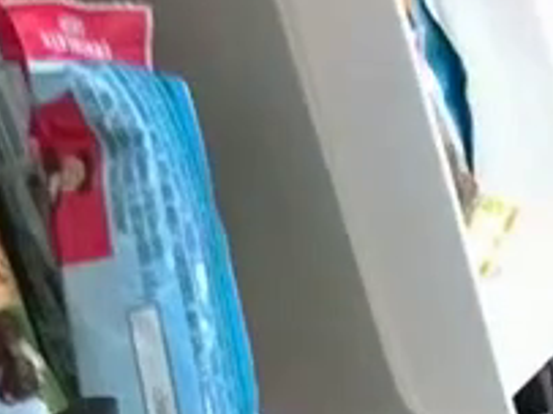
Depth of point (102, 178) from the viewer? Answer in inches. Approximately 6 in
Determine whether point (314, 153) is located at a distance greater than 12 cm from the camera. Yes
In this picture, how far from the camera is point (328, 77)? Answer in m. Approximately 0.18 m
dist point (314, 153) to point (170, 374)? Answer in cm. Approximately 6 cm
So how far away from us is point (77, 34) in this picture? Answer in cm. Approximately 16 cm
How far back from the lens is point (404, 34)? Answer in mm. Approximately 173 mm
